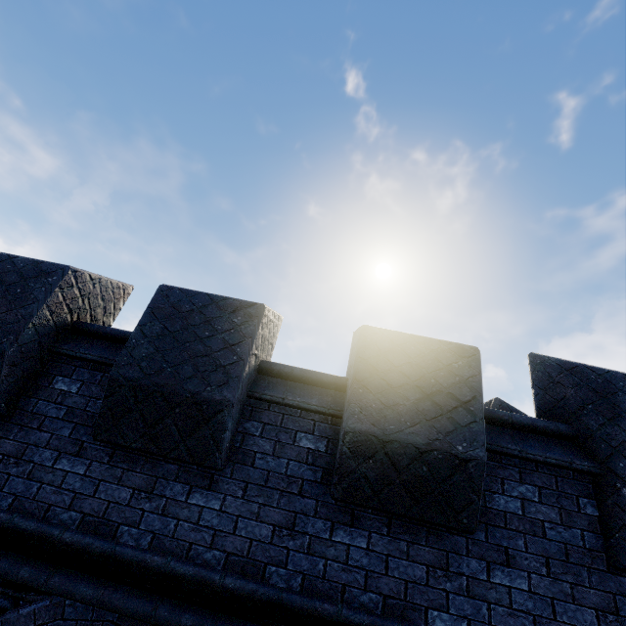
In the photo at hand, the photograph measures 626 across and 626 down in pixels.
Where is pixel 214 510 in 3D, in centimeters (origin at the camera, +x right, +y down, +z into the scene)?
(-98, 197, 313)

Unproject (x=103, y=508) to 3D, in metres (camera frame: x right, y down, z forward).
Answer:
(-2.09, 1.95, 3.12)

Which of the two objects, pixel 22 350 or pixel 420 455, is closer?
pixel 420 455

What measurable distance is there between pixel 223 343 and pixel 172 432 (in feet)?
3.31

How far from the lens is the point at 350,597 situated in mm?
2822

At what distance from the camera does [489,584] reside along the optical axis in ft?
9.46

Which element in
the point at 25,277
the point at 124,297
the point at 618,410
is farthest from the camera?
the point at 124,297

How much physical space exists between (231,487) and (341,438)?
1269mm

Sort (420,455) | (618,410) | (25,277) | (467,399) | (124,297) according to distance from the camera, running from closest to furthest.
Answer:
(420,455) < (467,399) < (618,410) < (25,277) < (124,297)

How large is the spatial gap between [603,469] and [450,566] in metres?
1.94

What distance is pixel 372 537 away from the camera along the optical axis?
304 cm

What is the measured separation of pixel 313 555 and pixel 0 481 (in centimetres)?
328

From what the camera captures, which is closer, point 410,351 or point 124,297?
point 410,351

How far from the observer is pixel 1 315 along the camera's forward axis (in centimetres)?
357

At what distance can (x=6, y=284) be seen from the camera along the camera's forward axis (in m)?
3.78

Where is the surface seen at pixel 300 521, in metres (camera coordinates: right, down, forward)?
(-0.12, 2.06, 3.09)

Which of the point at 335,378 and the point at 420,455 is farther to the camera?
the point at 335,378

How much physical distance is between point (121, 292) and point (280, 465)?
3668 millimetres

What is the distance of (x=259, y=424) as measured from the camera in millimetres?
3537

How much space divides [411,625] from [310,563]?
0.97m

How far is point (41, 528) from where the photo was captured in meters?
2.98

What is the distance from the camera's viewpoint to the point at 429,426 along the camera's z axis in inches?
121

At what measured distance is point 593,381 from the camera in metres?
3.70
